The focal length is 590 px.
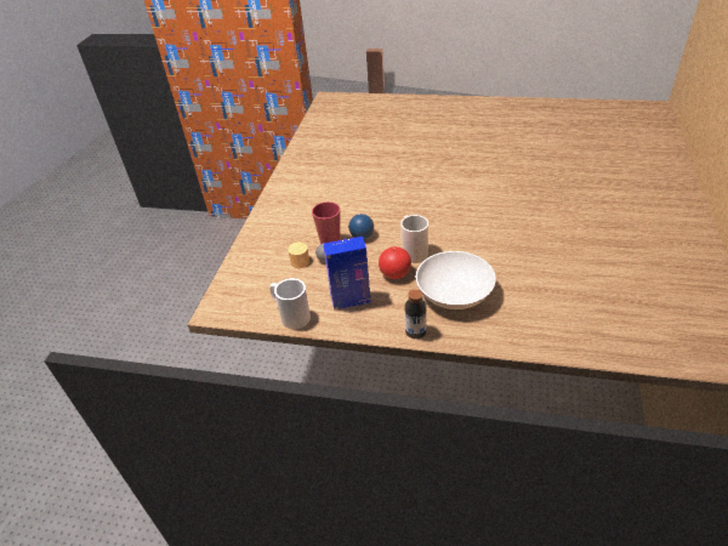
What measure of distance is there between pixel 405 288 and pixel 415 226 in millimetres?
168

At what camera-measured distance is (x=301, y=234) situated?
1574 mm

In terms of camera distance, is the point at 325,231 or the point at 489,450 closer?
the point at 489,450

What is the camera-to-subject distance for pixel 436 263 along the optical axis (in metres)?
1.403

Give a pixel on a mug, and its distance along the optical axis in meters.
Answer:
[291, 308], 1.278 meters

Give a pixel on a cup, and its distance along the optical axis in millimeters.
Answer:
[329,225], 1450 millimeters

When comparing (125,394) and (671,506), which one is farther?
(125,394)

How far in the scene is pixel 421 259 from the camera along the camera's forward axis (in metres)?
1.454

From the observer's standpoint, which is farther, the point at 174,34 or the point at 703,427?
the point at 174,34

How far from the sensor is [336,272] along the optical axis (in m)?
1.283

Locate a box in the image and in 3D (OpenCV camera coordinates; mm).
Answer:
[347,272], at (-36, -1, 1290)

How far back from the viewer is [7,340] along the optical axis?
2399mm

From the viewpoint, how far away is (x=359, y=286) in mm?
1326

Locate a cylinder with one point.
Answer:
[299, 255]

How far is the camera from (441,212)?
5.265 feet

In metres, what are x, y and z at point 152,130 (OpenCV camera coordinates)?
(-0.969, -0.653, 2.705)

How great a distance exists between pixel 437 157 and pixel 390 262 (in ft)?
1.897

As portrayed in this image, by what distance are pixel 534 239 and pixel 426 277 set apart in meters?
0.320

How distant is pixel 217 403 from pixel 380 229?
2.564ft

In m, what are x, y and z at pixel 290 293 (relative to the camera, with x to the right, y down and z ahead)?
(-0.166, 0.045, 1.333)

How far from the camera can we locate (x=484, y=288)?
1350 millimetres
